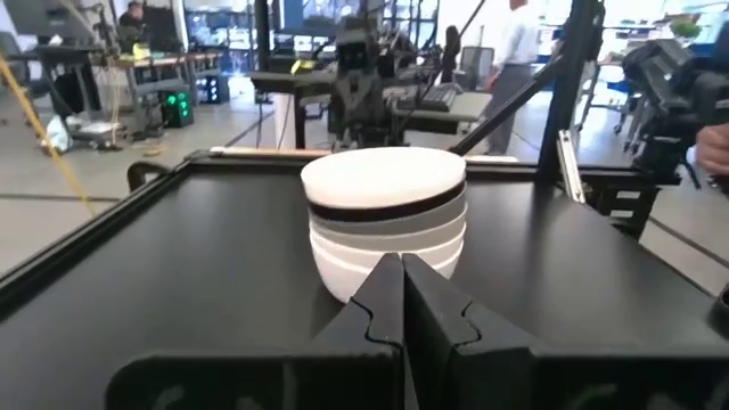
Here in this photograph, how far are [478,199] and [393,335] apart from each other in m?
0.596

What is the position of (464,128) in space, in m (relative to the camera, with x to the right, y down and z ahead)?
(0.284, -0.236, 1.082)

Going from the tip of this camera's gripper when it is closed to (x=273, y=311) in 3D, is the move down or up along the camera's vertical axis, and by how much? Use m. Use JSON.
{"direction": "down", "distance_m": 0.081}

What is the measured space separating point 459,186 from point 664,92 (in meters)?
0.678

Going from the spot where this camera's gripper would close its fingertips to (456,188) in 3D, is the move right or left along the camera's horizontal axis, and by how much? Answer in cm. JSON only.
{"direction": "right", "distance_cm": 6.2}

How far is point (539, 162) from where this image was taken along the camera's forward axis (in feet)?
2.417

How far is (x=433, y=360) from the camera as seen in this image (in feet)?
0.229

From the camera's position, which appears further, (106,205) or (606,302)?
(106,205)

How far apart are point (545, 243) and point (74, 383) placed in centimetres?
51.6

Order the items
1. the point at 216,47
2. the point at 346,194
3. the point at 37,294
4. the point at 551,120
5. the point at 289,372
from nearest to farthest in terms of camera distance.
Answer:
the point at 289,372, the point at 346,194, the point at 37,294, the point at 551,120, the point at 216,47

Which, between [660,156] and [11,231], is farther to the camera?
[11,231]

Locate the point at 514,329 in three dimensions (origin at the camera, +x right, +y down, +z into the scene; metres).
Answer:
(0.025, 0.021, 0.062)

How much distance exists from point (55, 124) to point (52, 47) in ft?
2.394

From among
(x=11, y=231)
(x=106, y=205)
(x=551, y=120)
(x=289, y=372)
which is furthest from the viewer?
(x=106, y=205)

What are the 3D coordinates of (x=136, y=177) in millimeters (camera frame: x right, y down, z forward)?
(-409, -56, 646)

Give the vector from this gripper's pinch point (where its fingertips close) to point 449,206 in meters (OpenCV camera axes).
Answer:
(0.055, -0.021, 0.185)

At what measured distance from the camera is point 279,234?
1.627 feet

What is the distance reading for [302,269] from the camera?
42.3 centimetres

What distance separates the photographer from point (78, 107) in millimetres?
3905

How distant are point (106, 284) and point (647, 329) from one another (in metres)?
0.543

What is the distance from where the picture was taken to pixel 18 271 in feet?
1.235

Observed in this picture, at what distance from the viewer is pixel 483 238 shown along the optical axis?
0.503 meters

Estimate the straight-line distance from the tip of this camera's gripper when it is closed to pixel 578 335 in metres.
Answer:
0.307

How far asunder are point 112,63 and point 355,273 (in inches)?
183.04

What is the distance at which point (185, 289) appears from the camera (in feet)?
1.252

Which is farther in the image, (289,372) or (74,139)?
(74,139)

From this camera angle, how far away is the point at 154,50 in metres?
4.339
